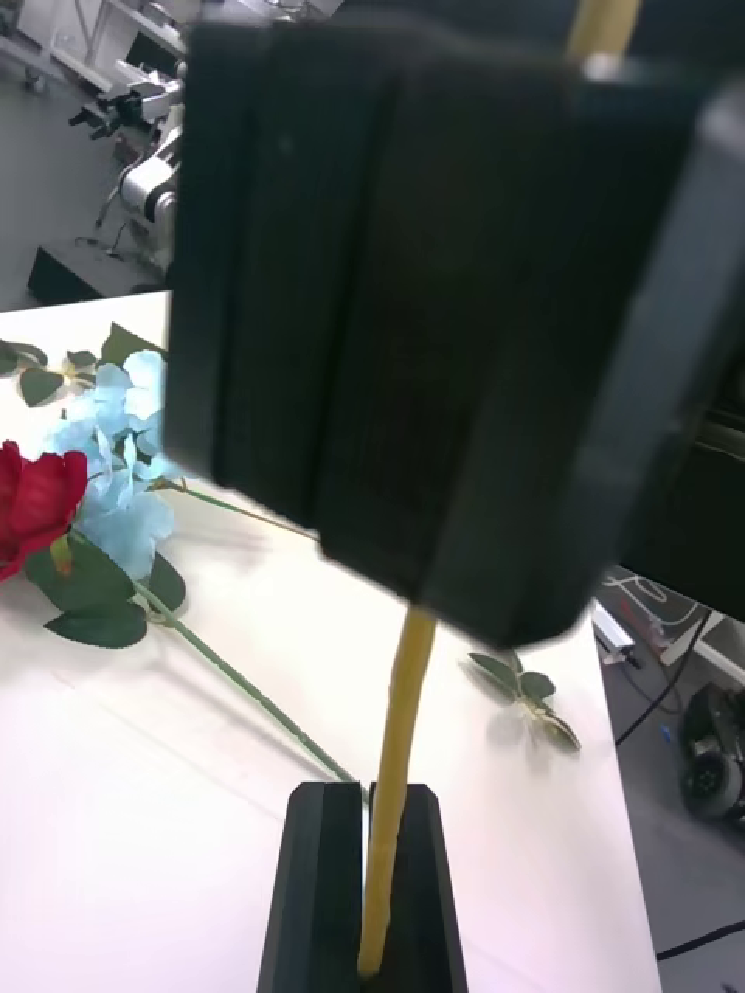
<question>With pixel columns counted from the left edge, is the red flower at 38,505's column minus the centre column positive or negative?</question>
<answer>negative</answer>
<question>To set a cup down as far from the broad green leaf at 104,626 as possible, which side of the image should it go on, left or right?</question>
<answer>right</answer>
